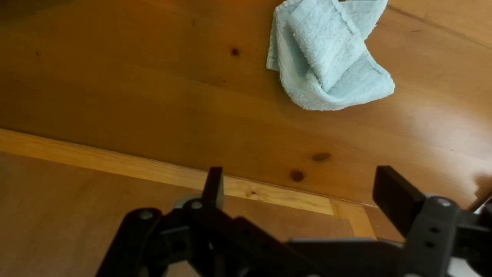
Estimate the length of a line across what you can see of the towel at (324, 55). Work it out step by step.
Physical size ≈ 12.6 cm
Edge pixels: (268, 55), (370, 55)
Apparent size = 370 - 268 = 102 px
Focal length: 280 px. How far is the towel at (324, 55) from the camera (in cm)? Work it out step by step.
Distance = focal length × physical size / apparent size = 280 × 12.6 / 102 = 34.6 cm
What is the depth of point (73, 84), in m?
0.372
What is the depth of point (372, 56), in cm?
37.4
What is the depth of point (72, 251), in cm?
30.9
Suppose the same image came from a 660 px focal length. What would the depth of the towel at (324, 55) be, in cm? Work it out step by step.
Distance = focal length × physical size / apparent size = 660 × 12.6 / 102 = 81.5 cm
